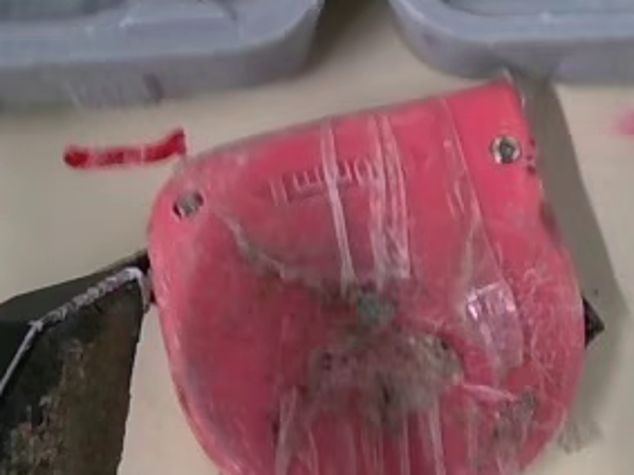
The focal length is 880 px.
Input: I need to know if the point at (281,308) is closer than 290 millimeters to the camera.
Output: yes
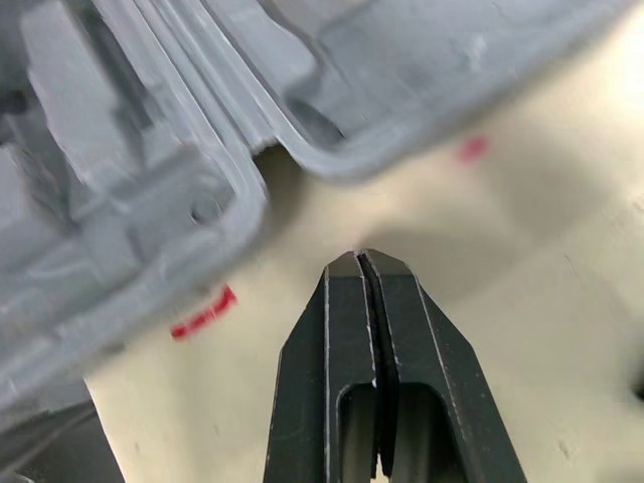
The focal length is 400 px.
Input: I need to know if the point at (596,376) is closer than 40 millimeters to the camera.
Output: no
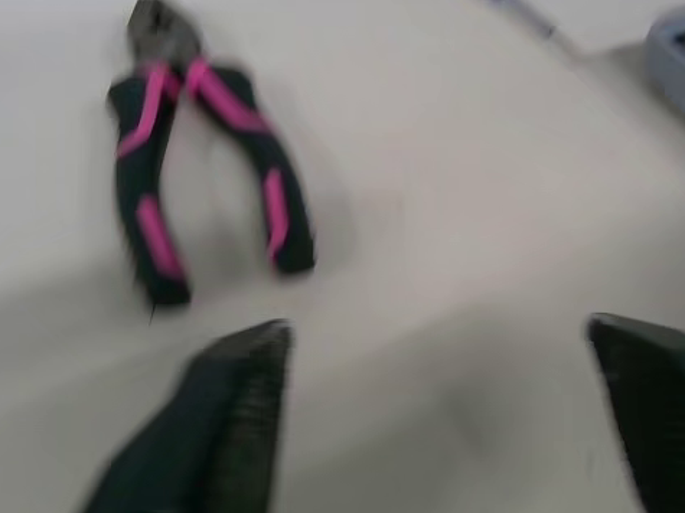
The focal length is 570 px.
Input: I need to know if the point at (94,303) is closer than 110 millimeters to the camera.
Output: no
